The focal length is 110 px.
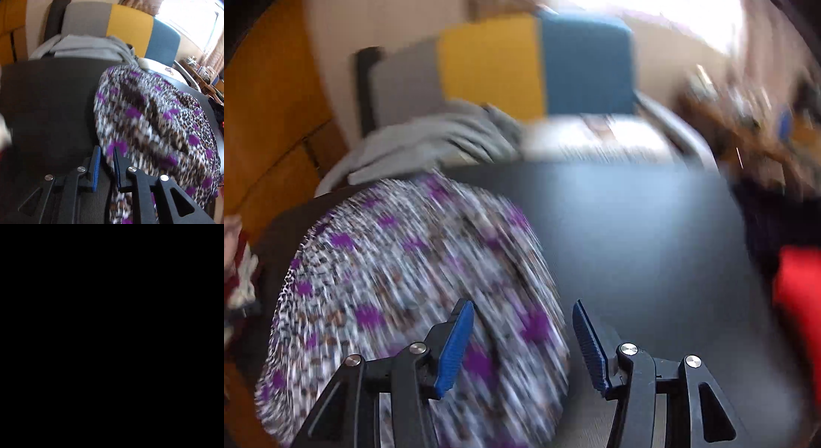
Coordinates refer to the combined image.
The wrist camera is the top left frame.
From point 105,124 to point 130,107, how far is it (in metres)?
0.059

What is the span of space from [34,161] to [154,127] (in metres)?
0.203

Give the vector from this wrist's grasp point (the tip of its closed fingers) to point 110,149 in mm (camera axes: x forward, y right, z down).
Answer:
(18, 5, 10)

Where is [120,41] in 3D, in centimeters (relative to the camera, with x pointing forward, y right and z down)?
(66.6, 6.5, -52.8)

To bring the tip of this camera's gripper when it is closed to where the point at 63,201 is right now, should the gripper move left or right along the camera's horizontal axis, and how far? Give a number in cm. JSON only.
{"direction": "left", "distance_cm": 2.1}

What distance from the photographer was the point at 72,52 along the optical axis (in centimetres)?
50.2

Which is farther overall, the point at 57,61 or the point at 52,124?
the point at 57,61

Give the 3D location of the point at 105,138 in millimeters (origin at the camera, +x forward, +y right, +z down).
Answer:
(155, -10, 40)

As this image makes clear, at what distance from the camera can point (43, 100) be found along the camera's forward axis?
0.630 feet

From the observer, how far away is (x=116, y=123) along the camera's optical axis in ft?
0.576

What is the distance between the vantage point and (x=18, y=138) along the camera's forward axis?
12.9 cm

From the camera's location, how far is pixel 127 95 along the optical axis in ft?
0.720

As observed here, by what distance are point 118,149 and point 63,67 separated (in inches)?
11.91

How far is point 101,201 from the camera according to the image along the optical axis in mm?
107

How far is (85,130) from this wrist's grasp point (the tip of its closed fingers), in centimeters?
6.4

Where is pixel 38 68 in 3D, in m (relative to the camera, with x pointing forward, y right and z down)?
(0.266, -0.239, -0.150)

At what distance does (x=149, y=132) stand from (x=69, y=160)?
0.131 meters

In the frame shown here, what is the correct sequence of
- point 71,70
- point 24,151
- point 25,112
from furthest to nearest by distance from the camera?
1. point 71,70
2. point 25,112
3. point 24,151

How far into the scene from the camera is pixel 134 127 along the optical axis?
0.165 meters

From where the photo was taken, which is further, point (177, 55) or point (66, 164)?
point (177, 55)

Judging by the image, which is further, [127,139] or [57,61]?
[57,61]

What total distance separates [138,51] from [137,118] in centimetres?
86.8

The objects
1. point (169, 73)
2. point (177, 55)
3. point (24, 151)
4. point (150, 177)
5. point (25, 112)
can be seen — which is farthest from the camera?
point (177, 55)

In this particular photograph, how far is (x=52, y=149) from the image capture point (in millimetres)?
140

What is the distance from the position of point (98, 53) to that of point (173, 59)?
2.716 feet

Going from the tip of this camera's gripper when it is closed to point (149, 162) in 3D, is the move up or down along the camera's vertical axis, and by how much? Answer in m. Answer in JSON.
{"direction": "down", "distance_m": 0.031}

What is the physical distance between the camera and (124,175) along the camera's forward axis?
0.233 ft
